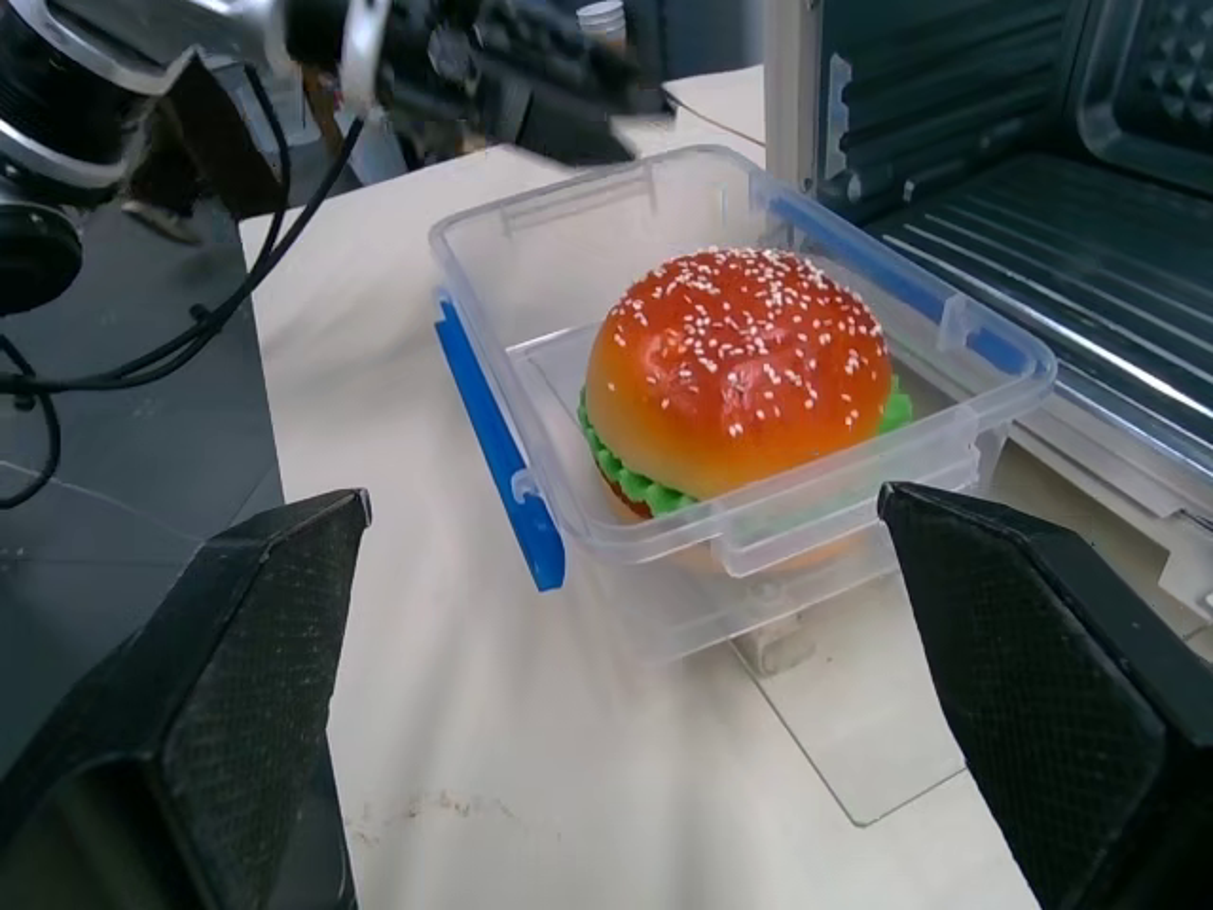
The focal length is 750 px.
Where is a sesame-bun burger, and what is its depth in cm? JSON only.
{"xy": [740, 368], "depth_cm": 20.5}
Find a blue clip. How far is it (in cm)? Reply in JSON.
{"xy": [541, 545], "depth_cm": 20.8}
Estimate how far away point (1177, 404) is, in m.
0.245
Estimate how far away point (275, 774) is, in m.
0.072
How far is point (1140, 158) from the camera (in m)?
0.366
